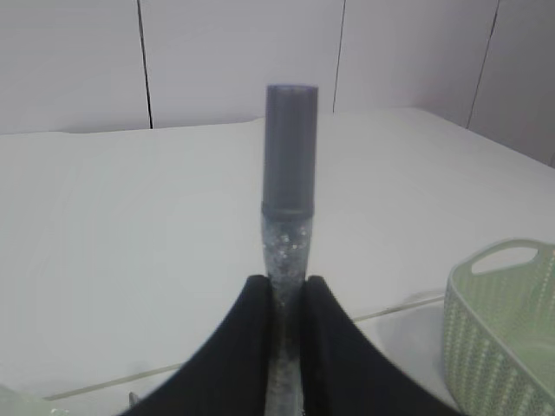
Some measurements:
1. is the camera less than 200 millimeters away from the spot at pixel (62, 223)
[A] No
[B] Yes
A
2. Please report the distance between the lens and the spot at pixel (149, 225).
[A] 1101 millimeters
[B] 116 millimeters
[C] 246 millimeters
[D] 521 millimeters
D
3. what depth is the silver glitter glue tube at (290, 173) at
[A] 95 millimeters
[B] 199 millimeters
A
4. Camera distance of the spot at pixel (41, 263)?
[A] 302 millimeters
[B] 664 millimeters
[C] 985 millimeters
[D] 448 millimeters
D
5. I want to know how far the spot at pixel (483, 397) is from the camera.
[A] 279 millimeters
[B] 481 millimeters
A
